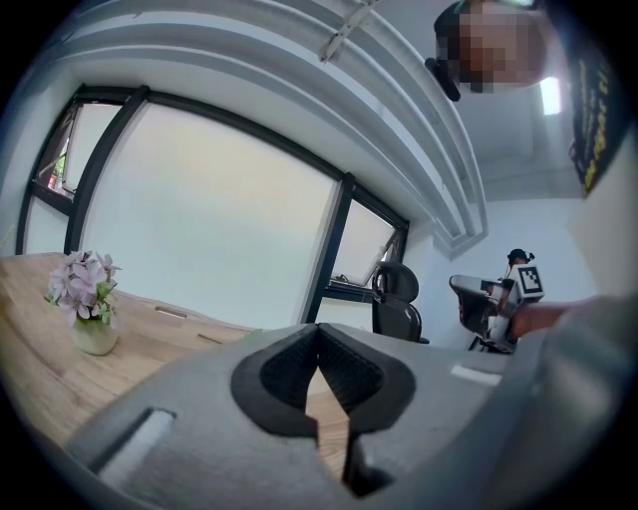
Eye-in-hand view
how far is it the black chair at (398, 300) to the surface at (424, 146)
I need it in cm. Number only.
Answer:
102.4
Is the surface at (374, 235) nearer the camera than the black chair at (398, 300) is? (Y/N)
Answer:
N
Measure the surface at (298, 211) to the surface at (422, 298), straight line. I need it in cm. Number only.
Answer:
143.8
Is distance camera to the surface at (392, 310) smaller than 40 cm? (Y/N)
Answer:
N
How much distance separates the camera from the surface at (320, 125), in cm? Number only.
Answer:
68.1
